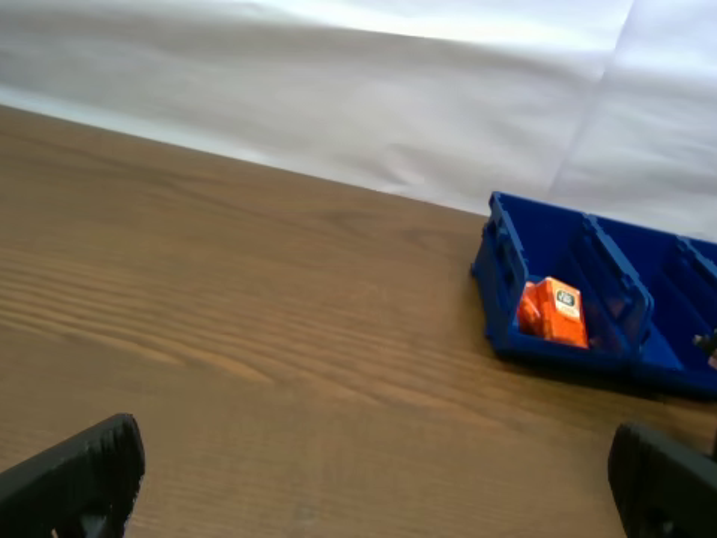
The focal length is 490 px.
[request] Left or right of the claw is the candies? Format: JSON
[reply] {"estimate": "right"}
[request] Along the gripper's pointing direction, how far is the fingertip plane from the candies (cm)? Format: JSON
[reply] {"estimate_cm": 27}
